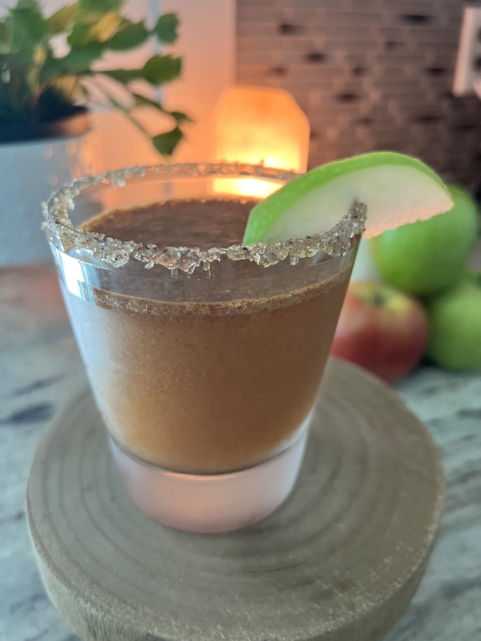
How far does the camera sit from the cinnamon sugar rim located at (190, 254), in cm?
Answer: Depth: 18.9cm.
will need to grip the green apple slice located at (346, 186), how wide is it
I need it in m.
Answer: Roughly 0.021m.
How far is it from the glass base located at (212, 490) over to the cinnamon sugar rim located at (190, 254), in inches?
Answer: About 3.3in, straight-line.
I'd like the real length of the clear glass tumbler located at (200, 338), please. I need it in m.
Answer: Roughly 0.106m at its longest.
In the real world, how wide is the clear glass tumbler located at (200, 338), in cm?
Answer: I'd estimate 7.5cm.
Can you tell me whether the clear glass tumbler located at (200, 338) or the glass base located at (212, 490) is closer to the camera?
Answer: It's the clear glass tumbler.
